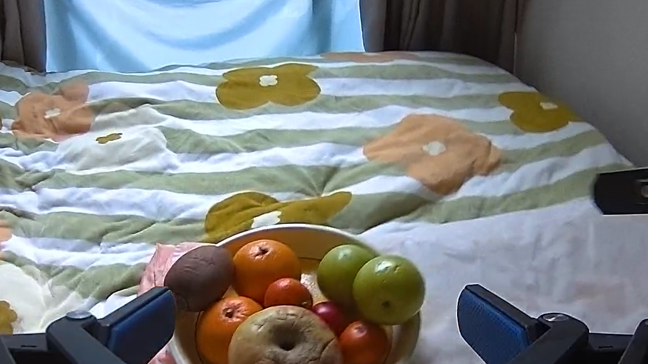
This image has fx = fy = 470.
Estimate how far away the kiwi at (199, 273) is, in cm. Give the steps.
Real size ≈ 4.4 cm
Edge pixels: (185, 254), (217, 299)
Apparent size = √((217 - 185)² + (299 - 254)²) = 55 px
Depth = focal length · real size / apparent size = 470 · 4.4 / 55 = 37.6 cm
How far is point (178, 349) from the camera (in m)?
0.32
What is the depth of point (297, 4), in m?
1.57
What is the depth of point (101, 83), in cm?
115.7
